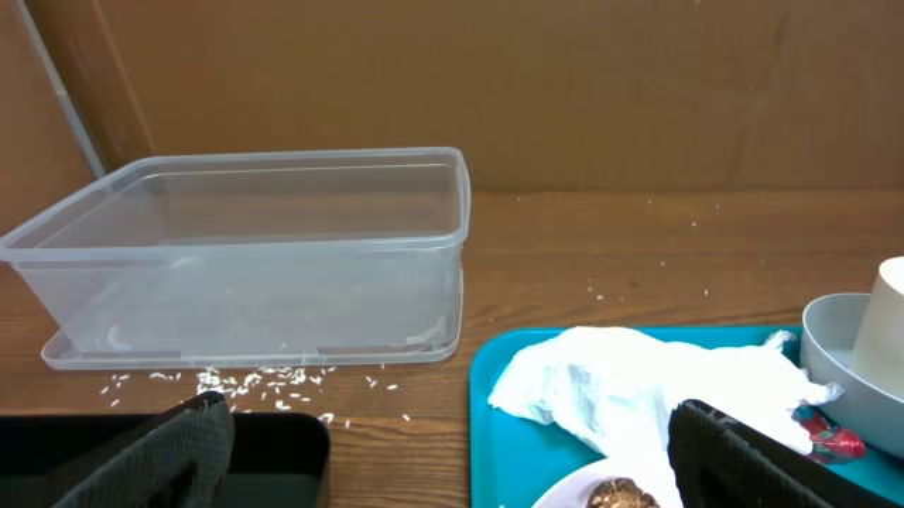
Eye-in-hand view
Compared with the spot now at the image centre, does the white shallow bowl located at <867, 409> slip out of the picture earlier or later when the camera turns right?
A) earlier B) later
B

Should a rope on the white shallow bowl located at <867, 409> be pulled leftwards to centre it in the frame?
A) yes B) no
A

